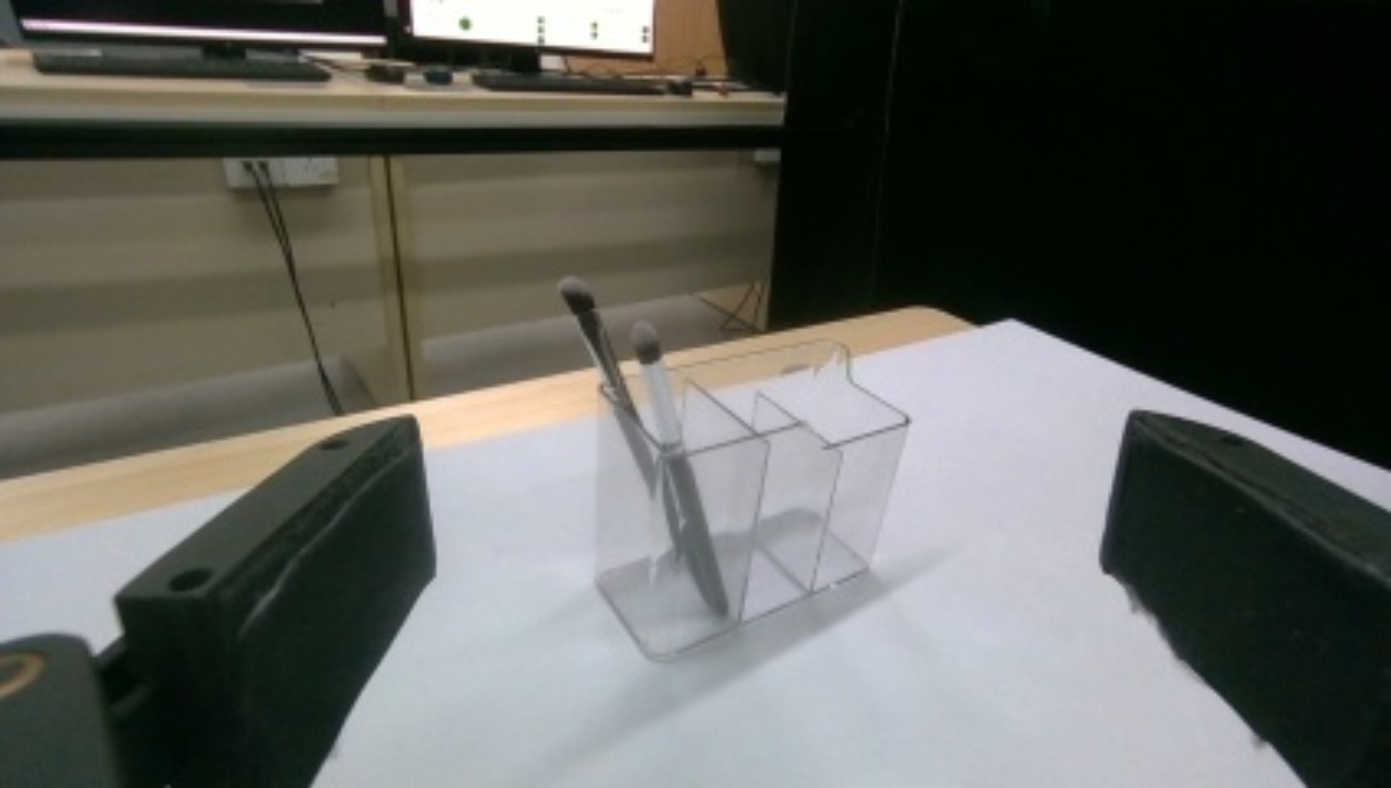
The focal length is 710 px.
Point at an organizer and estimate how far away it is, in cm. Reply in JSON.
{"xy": [785, 458], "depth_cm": 27.3}
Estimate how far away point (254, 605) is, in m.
0.058
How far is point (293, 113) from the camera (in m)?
0.962
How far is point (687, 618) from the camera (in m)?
0.288
